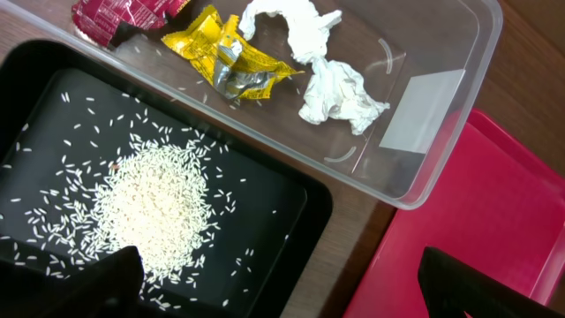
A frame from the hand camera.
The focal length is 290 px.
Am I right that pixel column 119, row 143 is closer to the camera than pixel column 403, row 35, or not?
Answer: yes
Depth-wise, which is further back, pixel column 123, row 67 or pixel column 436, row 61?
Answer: pixel column 436, row 61
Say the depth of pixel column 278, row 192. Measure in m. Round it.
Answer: 0.29 metres
